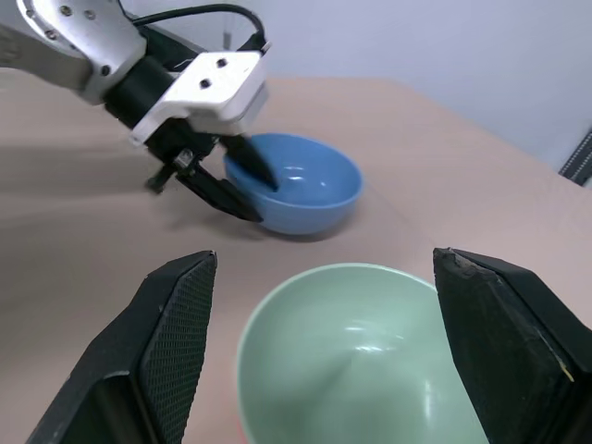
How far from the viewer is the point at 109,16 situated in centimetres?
22.8

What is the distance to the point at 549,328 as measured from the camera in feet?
0.20

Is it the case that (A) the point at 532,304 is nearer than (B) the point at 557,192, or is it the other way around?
(A) the point at 532,304

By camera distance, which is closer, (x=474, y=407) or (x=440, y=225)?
(x=474, y=407)

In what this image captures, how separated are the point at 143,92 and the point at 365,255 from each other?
0.23 metres

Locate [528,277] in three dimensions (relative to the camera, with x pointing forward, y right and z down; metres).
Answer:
(0.072, 0.047, 0.011)

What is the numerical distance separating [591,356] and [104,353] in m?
0.08

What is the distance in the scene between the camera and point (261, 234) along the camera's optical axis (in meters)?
0.33

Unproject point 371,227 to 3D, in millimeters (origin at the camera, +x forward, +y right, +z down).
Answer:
(372, 82, 5)

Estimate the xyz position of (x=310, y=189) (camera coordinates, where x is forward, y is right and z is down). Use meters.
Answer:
(0.371, 0.019, -0.033)

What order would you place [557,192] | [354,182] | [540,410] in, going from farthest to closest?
[557,192], [354,182], [540,410]

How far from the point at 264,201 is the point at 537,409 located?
0.815 ft

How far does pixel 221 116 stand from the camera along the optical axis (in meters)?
0.21

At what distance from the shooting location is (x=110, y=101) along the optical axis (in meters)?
0.25

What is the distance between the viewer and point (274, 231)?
0.33 meters

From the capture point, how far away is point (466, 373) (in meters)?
0.08

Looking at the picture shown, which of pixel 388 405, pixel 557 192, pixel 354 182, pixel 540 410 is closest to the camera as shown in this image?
pixel 540 410

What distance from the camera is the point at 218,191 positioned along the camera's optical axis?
0.28 meters

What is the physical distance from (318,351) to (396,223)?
20.2 cm

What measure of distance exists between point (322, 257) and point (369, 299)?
92 mm

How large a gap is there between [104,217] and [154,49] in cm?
14.2

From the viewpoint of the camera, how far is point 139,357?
5.9cm

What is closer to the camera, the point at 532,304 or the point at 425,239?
the point at 532,304
